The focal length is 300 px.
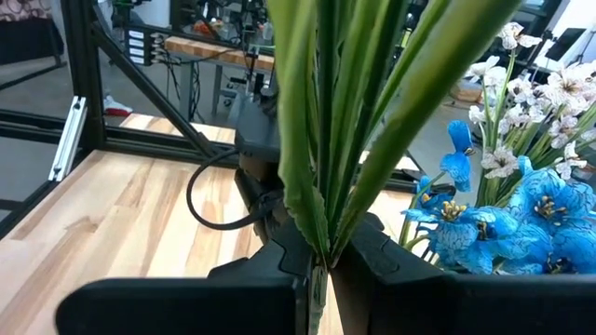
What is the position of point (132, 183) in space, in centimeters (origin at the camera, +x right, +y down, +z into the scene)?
(-29.0, 3.4, 53.4)

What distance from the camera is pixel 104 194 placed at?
49.8 cm

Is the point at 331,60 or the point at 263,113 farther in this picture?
the point at 263,113

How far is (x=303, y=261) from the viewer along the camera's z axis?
64 mm

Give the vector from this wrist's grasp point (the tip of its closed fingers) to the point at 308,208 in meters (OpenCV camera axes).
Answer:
(-0.007, -0.007, -0.033)

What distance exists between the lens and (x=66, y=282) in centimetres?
35.9

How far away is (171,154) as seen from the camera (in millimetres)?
619

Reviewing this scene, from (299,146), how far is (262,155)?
0.656 feet

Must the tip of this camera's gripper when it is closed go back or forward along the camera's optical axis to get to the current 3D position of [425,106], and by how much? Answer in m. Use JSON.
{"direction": "back", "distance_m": 0.044}

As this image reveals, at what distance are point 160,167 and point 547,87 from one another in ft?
1.949

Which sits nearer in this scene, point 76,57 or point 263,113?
point 263,113

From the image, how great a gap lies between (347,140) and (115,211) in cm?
50.1

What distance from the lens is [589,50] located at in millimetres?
3153

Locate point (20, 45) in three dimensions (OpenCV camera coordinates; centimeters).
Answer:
(-247.3, -106.9, 268.2)

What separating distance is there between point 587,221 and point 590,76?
0.212 metres

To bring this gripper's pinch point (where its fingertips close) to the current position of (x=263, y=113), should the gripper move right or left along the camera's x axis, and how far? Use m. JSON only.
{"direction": "left", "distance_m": 0.042}

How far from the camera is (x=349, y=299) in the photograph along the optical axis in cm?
7.4

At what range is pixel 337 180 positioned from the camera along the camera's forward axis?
0.078 metres

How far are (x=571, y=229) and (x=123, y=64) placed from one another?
0.603 metres

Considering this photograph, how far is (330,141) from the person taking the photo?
0.246 ft

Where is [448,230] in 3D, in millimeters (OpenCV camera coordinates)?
(63, 27, 124)

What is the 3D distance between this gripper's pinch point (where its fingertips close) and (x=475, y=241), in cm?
6.4

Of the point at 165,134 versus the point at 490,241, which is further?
the point at 165,134

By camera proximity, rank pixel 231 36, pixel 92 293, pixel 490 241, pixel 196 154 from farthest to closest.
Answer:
pixel 231 36 > pixel 196 154 > pixel 490 241 > pixel 92 293

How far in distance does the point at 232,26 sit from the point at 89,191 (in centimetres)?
160.6

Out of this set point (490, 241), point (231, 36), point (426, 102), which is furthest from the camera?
point (231, 36)

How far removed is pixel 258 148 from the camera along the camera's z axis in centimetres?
26.5
